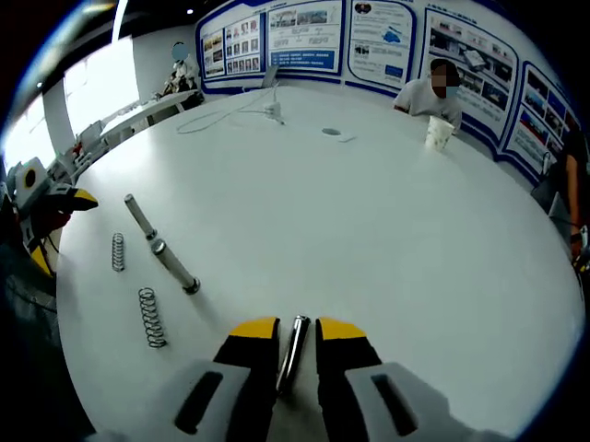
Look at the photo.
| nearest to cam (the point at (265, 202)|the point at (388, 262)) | the point at (388, 262) |
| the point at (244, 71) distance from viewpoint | 237 cm |
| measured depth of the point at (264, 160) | 28 cm |
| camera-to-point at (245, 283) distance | 15 cm |
